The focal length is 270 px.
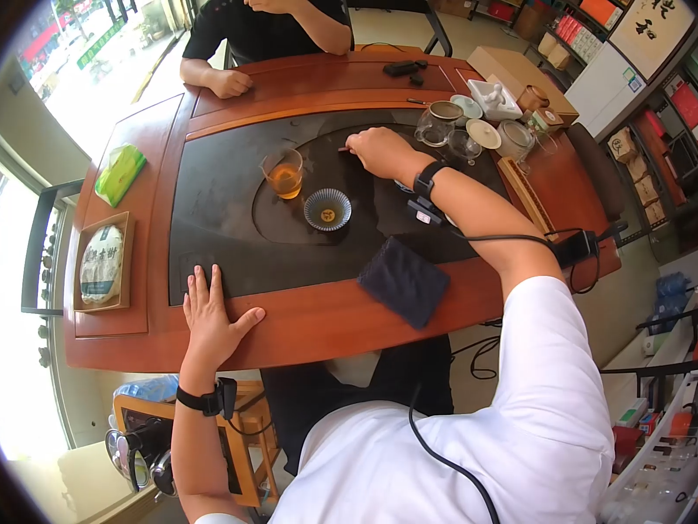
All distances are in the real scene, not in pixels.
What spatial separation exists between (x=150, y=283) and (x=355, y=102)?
24.38 inches

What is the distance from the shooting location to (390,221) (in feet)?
1.669

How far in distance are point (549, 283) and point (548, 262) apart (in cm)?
4.3

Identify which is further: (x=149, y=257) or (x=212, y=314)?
(x=149, y=257)

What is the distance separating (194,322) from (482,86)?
84.3 cm

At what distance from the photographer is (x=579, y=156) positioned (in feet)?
2.089

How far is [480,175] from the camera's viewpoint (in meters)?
0.556

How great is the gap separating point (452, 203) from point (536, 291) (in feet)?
0.568

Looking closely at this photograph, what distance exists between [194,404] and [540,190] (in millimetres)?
882

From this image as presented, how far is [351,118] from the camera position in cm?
56.2

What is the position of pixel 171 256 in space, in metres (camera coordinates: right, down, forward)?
(-0.361, -0.010, 0.457)

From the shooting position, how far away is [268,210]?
1.646 ft

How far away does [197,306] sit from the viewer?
40.3cm

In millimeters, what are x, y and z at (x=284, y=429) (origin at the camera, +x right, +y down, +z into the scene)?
(-153, 382, 518)

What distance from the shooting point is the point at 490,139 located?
50.6 centimetres

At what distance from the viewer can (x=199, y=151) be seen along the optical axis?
1.738ft

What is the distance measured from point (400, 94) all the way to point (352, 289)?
532 millimetres

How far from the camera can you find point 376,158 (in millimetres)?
417

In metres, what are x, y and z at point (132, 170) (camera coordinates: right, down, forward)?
(-0.538, -0.220, 0.471)
